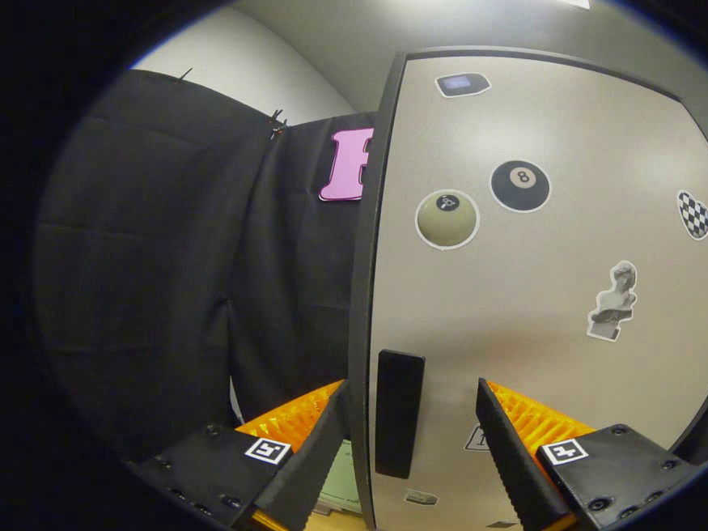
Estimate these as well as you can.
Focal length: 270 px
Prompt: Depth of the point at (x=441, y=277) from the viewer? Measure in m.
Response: In this image, the depth of the point at (x=441, y=277) is roughly 0.178m.

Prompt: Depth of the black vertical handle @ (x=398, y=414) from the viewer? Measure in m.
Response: In this image, the depth of the black vertical handle @ (x=398, y=414) is roughly 0.158m.

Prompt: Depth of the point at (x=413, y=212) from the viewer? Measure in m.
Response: In this image, the depth of the point at (x=413, y=212) is roughly 0.195m.

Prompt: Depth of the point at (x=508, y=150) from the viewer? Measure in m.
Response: In this image, the depth of the point at (x=508, y=150) is roughly 0.161m.

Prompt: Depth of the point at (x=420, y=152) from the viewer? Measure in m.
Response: In this image, the depth of the point at (x=420, y=152) is roughly 0.198m.

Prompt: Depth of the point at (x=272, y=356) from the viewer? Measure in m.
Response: In this image, the depth of the point at (x=272, y=356) is roughly 0.896m.

